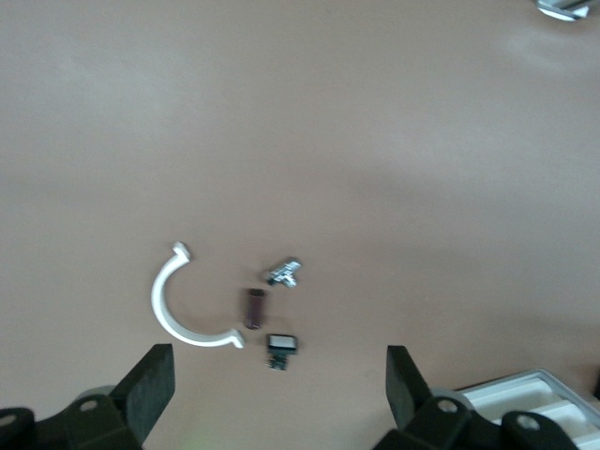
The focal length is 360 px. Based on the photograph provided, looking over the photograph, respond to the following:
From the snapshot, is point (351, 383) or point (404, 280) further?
point (351, 383)

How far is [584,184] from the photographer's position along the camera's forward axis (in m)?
0.620

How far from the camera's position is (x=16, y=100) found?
0.492m

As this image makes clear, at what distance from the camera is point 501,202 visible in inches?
24.06

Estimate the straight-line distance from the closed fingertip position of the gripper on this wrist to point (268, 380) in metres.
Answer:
0.532

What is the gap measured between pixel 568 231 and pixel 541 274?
8.9 cm

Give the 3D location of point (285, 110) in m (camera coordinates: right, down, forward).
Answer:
(-0.026, -0.175, 0.534)

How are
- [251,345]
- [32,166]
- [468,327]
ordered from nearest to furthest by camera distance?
[32,166] < [251,345] < [468,327]

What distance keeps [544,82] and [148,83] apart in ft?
1.965

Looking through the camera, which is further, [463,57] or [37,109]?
[463,57]

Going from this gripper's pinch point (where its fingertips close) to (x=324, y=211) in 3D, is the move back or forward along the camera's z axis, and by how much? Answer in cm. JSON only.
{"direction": "forward", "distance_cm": 41.7}

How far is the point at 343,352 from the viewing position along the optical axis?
2.142 feet

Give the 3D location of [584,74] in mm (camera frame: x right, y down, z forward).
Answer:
(445, -244, 570)

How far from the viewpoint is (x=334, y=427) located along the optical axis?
2.278 ft

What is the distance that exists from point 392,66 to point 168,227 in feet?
1.365

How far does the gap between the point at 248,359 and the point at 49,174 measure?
426 millimetres

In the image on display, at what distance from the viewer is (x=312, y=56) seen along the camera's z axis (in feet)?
1.704

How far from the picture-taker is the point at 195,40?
19.57 inches

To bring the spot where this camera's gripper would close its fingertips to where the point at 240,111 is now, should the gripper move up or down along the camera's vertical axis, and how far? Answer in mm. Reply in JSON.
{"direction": "up", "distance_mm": 234}

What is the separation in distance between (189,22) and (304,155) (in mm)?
238

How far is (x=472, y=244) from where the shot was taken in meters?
0.625

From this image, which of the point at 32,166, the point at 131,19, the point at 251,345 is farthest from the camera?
the point at 251,345

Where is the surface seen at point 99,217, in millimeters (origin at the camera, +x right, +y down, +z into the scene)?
(-306, -17, 545)

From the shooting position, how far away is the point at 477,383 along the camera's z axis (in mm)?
706

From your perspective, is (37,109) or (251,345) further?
(251,345)

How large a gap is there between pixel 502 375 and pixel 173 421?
2.066 feet

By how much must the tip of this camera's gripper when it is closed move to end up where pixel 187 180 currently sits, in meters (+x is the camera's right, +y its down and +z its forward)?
(-0.162, -0.135, 0.381)
